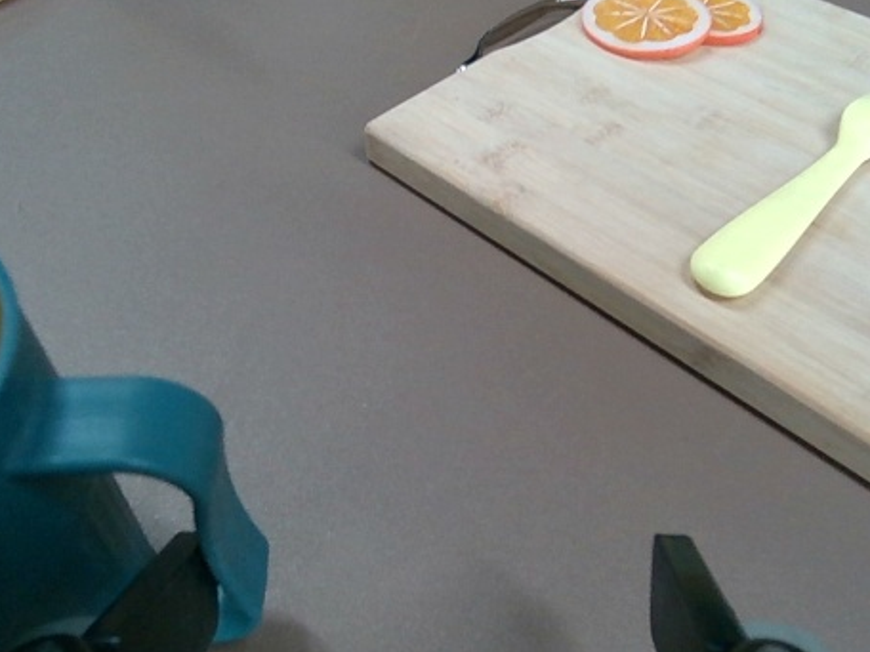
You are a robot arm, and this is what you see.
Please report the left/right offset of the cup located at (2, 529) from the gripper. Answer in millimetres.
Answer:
left: 59 mm
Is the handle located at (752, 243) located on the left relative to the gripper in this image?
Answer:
no
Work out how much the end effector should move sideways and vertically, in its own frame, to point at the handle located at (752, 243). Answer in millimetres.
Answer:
right: 99 mm, up: 73 mm
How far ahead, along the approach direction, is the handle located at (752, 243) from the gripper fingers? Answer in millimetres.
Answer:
about 85 mm
